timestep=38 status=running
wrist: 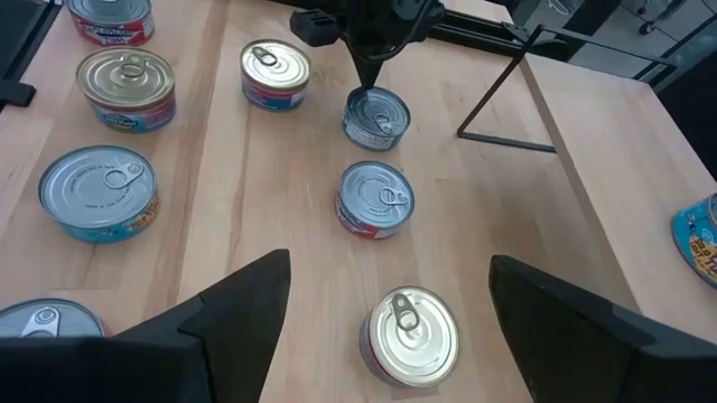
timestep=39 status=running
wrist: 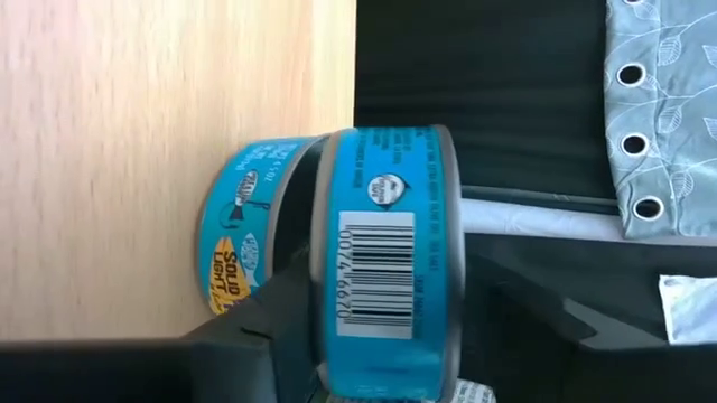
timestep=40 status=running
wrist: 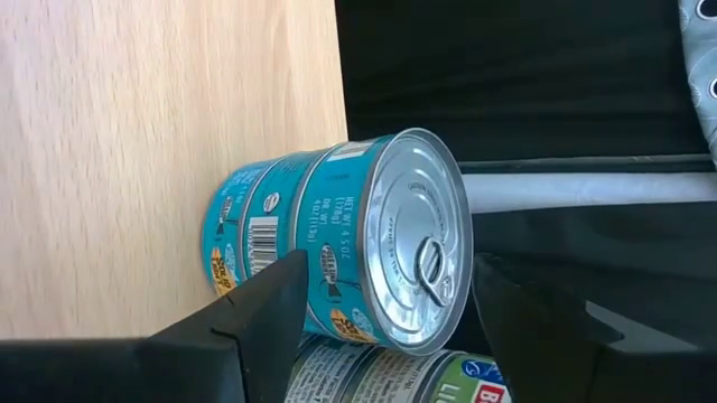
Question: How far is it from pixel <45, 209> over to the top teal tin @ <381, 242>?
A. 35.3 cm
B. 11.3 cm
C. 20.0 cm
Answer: B

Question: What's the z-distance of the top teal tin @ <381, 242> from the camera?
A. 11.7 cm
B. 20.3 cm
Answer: A

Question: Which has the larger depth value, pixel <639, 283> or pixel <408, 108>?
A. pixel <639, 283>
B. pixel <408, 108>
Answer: B

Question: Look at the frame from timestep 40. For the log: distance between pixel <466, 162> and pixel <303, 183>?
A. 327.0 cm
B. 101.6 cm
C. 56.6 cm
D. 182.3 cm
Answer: B

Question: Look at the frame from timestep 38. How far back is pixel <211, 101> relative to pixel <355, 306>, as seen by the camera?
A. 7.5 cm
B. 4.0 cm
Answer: A

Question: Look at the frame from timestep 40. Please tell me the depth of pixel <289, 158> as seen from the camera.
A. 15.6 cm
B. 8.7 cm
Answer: A

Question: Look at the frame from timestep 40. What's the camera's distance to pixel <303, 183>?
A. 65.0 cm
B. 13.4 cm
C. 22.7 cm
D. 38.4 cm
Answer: B

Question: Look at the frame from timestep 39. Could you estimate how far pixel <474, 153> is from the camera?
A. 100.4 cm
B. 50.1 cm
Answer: A

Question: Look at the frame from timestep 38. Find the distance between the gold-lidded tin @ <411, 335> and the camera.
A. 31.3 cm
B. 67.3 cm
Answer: A

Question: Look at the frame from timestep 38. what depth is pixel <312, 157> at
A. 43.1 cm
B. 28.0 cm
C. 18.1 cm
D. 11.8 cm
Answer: A

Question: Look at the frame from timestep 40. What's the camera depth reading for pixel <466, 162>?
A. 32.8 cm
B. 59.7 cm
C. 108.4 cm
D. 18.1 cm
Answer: C

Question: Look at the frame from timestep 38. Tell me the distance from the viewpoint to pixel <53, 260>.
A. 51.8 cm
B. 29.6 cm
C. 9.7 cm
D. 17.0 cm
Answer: B

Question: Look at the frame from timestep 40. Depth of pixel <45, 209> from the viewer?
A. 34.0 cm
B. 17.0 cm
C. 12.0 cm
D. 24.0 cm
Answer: C

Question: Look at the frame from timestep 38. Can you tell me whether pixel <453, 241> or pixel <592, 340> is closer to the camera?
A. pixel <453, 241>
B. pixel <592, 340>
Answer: B

